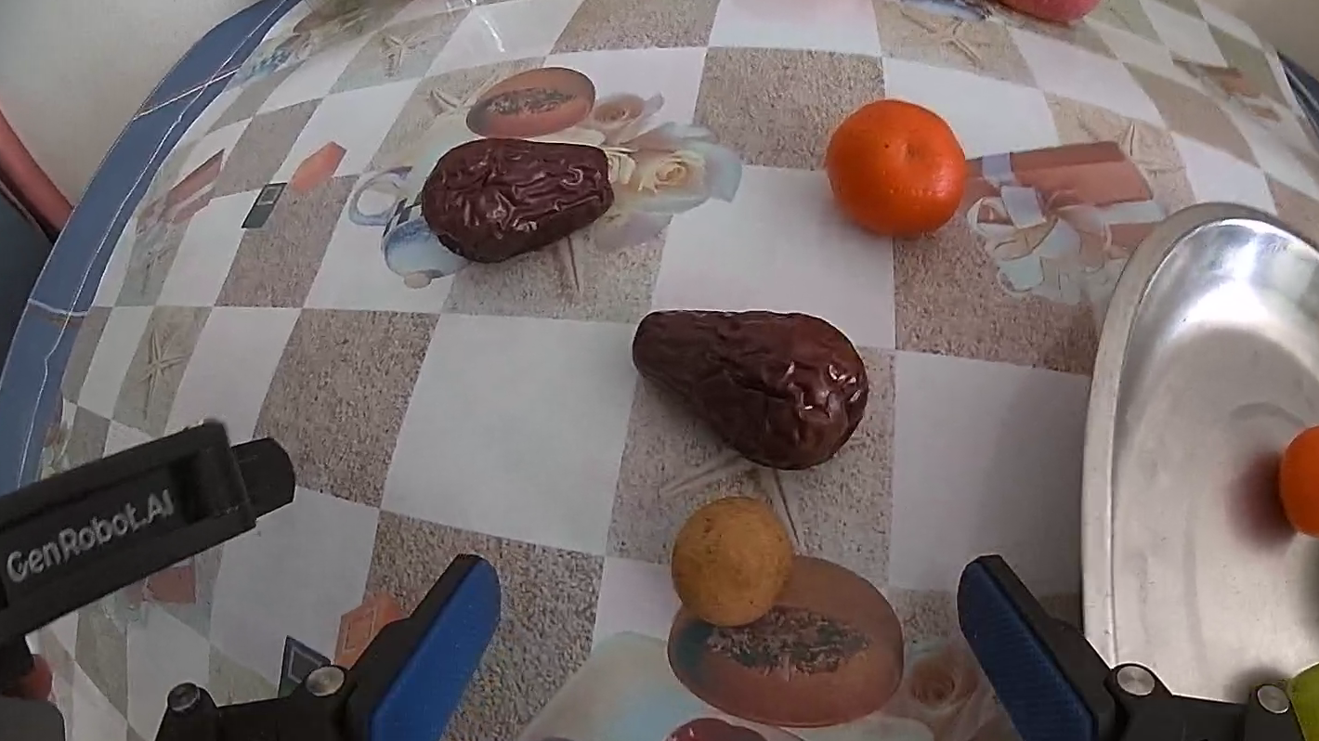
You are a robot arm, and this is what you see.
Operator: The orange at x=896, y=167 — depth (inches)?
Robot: 5.2 in.
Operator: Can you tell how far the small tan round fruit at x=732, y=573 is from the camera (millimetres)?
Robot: Looks like 104 mm.
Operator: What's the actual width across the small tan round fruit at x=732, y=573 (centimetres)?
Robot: Close to 2.5 cm.
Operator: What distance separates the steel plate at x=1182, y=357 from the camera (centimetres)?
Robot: The steel plate at x=1182, y=357 sits about 13.7 cm away.
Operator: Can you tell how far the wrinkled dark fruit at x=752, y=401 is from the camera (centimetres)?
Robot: About 11.4 cm.
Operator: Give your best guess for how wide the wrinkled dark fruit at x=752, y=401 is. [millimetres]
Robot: Looks like 32 mm.
